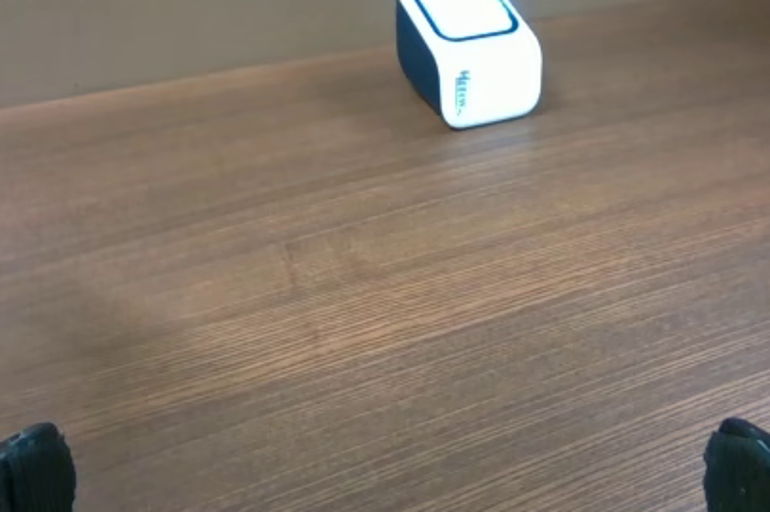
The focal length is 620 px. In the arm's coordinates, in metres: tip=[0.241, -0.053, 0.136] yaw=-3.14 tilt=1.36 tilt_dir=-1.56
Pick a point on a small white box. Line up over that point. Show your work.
Small white box: at (463, 36)
Going straight down, the gripper lands: below the image
Offset right in the image ≈ 0.052 m
Offset up in the image ≈ 0.408 m
Image right, in the arm's axes = (cos(yaw), sin(yaw)) = (cos(-3.14), sin(-3.14)) = (-1.000, -0.002)
Image up, in the arm's axes = (-sin(yaw), cos(yaw)) = (0.002, -1.000)
Move = offset right × image right + offset up × image up = 0.052 × (-1.000, -0.002) + 0.408 × (0.002, -1.000) = (-0.051, -0.408) m
Target = tip + move = (0.241, -0.053) + (-0.051, -0.408) = (0.190, -0.461) m
Distance to move = √((-0.051)² + (-0.408)²) = 0.411 m
Lined up already (within 0.02 m)? 0.411 ≥ 0.02, so no
